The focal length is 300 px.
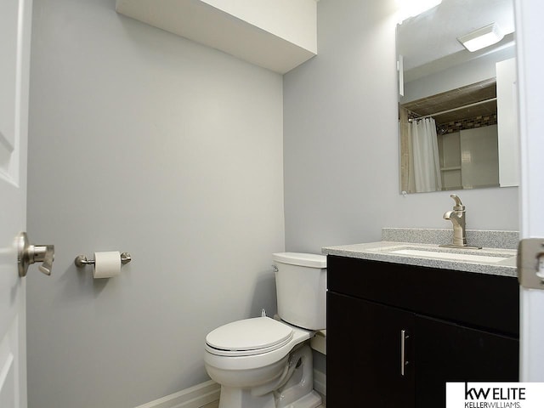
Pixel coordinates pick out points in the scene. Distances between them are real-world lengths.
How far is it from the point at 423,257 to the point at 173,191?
4.37 ft

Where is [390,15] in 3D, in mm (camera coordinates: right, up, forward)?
(641, 1017, 1616)

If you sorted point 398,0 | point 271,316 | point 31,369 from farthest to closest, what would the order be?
point 271,316 → point 398,0 → point 31,369

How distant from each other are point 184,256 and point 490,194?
1.56 m

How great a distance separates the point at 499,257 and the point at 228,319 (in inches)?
58.8

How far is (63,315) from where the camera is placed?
1383 millimetres

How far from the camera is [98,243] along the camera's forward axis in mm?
1485

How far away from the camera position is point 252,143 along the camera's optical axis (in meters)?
2.10

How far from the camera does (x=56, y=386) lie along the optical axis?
53.3 inches

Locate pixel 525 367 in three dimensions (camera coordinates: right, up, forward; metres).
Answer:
(0.35, -0.23, 0.41)

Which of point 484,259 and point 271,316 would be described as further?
point 271,316

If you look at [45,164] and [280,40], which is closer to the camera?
[45,164]

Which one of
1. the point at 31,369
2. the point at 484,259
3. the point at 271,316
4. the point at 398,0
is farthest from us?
the point at 271,316

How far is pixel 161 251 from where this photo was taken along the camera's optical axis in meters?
1.68

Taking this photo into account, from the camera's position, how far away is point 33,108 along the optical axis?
53.3 inches

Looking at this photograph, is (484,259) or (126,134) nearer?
(484,259)

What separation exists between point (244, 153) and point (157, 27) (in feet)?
2.87

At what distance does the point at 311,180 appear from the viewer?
2037 millimetres

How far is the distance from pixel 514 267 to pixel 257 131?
1.67 meters

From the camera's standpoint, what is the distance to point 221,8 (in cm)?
156

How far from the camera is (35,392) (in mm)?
1305

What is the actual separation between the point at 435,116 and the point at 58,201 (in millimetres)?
1842

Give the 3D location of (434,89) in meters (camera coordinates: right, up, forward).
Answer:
(0.80, 0.56, 1.47)
